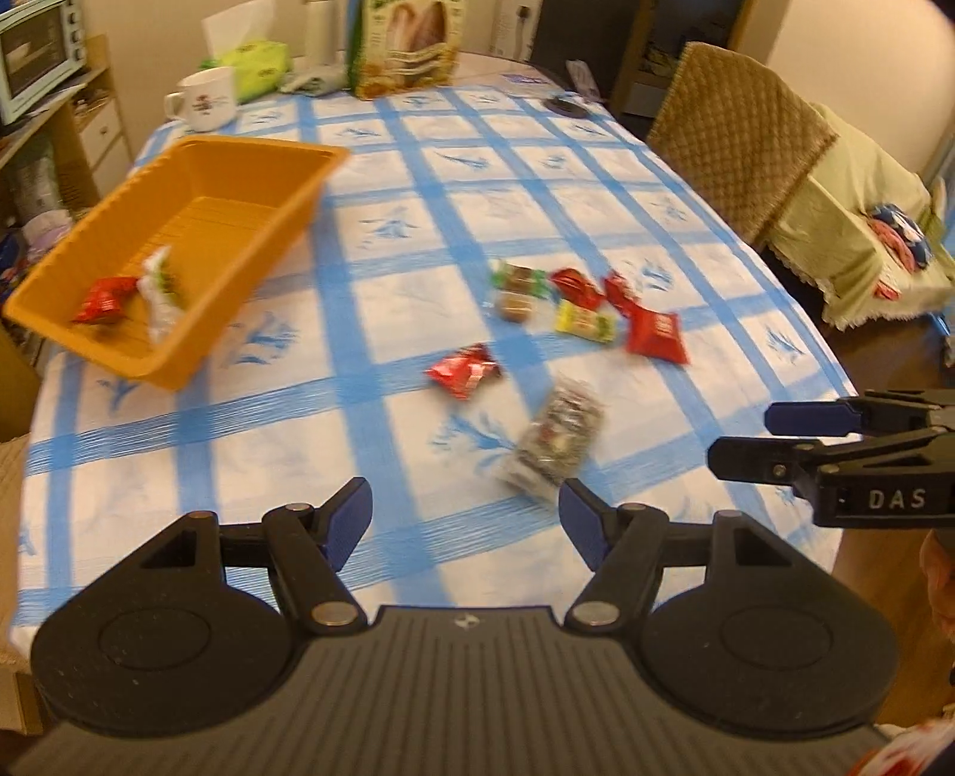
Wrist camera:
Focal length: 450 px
- the red-wrapped snack at pixel (x=469, y=365), width
Reply in plain English.
- About 2.8 centimeters, judging by the image.
- Which is farther away in this picture, the red-wrapped snack at pixel (x=469, y=365) or the orange plastic tray? Reply in plain English.
- It would be the orange plastic tray.
- Distance of the orange plastic tray at pixel (x=230, y=203) relative to the red-wrapped snack at pixel (x=469, y=365)? Reply in plain English.
- Looks like 31.4 centimeters.
